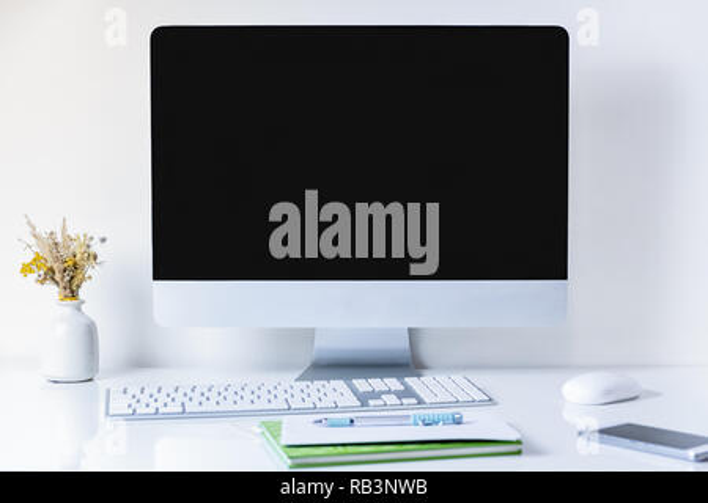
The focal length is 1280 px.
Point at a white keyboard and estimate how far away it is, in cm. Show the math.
Location: (291, 398)
Edge pixels: (109, 401), (483, 392)
Size in the image = sqrt((483 - 109)^2 + (401 - 392)^2) = 374 px
Physical size: about 41.3 cm
Depth = focal length * physical size / size in the image = 1280 * 41.3 / 374 = 141.3 cm
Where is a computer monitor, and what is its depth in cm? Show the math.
Location: (359, 181)
Edge pixels: (154, 181), (567, 181)
Size in the image = 567 - 154 = 413 px
Physical size: about 50.2 cm
Depth = focal length * physical size / size in the image = 1280 * 50.2 / 413 = 155.6 cm
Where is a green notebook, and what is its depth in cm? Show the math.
Location: (378, 450)
Edge pixels: (271, 447), (519, 450)
Size in the image = sqrt((519 - 271)^2 + (450 - 447)^2) = 248 px
Physical size: about 23.4 cm
Depth = focal length * physical size / size in the image = 1280 * 23.4 / 248 = 120.8 cm
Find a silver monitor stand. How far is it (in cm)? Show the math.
Location: (359, 354)
Edge pixels: (312, 357), (409, 351)
Size in the image = sqrt((409 - 312)^2 + (357 - 351)^2) = 97 px
Physical size: about 12.4 cm
Depth = focal length * physical size / size in the image = 1280 * 12.4 / 97 = 163.6 cm
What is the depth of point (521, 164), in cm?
156.7
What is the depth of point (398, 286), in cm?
155.4
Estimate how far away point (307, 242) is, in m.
1.56
